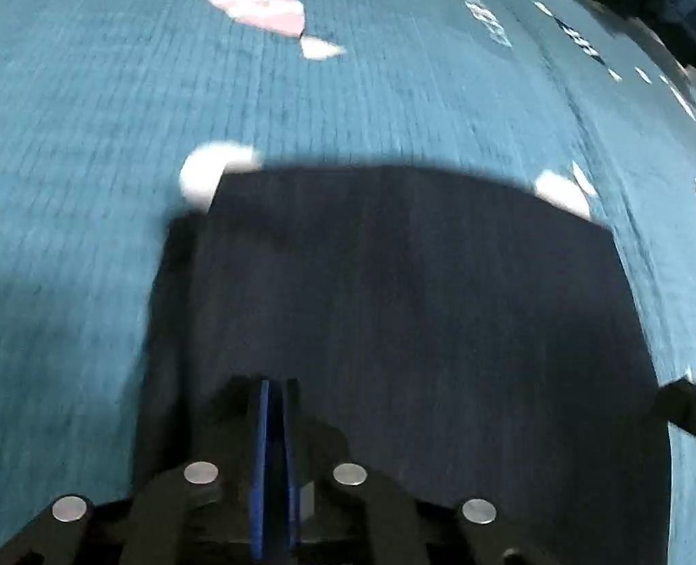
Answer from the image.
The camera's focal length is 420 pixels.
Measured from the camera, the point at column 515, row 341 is 16.0 centimeters away.
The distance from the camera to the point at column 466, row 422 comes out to 14.1 centimeters.
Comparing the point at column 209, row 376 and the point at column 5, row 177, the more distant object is the point at column 5, row 177.
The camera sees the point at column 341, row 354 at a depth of 13.3 centimeters.
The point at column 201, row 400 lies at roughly 11.4 centimeters from the camera.
